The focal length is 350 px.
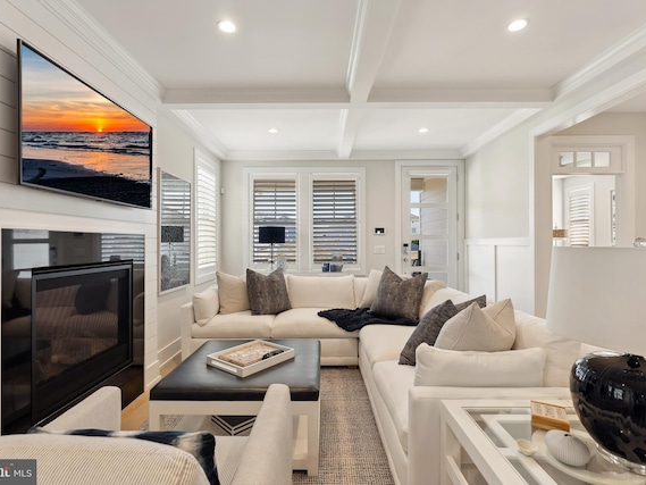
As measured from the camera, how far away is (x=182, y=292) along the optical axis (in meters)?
3.92

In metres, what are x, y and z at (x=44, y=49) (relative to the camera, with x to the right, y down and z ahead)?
(-1.51, -1.05, 1.91)

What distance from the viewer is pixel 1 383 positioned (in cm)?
160

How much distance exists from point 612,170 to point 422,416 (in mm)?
3942

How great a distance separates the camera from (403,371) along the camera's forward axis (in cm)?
205

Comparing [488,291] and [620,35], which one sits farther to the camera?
[488,291]

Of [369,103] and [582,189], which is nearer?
[369,103]

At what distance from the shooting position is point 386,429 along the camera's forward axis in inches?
74.2

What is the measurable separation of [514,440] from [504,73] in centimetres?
284

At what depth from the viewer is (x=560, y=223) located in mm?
6886

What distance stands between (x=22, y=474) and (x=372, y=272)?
3640 mm

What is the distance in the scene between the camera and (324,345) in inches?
131

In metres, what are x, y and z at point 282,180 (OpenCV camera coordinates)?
(-0.65, -0.99, 5.60)

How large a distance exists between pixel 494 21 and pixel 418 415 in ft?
7.62

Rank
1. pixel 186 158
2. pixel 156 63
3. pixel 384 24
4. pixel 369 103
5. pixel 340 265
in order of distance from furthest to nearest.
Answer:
1. pixel 340 265
2. pixel 186 158
3. pixel 369 103
4. pixel 156 63
5. pixel 384 24

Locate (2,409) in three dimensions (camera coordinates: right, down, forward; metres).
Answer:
(-1.46, 0.76, 1.61)

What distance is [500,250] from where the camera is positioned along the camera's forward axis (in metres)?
4.40

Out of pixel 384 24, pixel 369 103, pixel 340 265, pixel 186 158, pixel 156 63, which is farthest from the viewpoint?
pixel 340 265

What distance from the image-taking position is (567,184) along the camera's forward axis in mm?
6738

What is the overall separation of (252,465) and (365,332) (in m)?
2.23

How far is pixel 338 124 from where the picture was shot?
4134 mm

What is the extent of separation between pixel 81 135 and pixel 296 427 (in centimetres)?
216

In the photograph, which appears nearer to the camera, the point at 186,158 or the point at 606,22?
the point at 606,22
